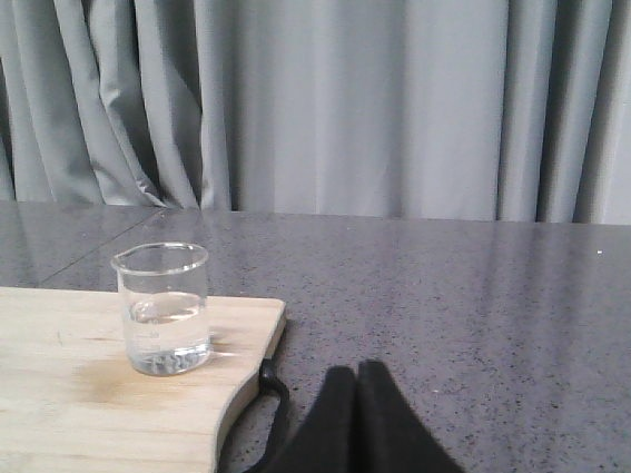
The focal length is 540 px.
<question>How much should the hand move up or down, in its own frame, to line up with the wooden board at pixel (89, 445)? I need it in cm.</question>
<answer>Down by 9.0 cm</answer>
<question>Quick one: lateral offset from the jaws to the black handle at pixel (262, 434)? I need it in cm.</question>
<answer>Left by 4.9 cm</answer>
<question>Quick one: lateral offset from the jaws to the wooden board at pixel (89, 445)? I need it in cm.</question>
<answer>Left by 11.6 cm</answer>
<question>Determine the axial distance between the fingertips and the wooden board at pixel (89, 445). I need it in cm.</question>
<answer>9.7 cm</answer>
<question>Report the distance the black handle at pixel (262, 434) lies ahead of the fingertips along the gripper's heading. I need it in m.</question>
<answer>0.130 m</answer>
